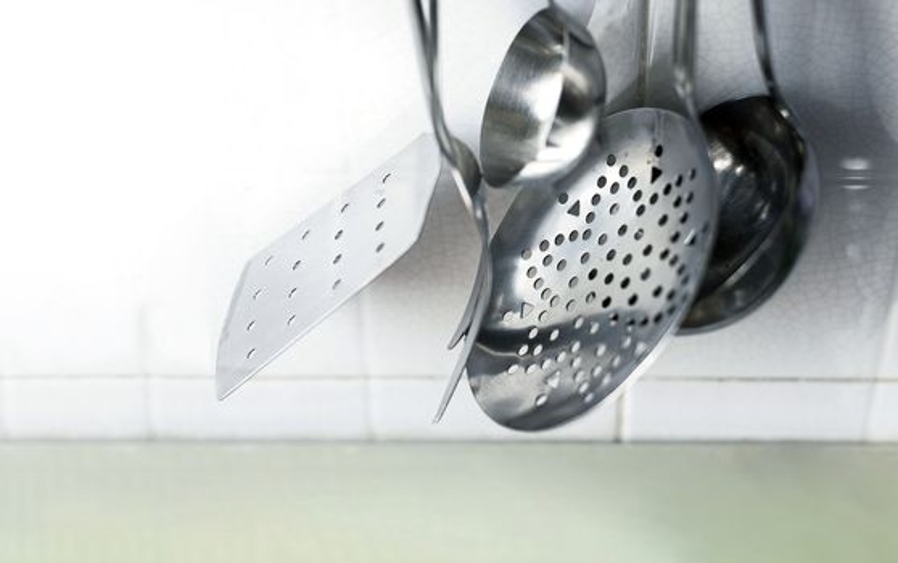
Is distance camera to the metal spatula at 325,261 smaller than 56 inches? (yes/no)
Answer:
yes
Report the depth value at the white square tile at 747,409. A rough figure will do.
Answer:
25 inches
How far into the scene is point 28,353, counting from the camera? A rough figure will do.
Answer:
26 inches
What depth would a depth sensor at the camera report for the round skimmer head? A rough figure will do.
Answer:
23 inches
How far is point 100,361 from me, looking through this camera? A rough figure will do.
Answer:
26 inches
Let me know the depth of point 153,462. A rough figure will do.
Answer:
26 inches
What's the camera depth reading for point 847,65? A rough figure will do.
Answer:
23 inches
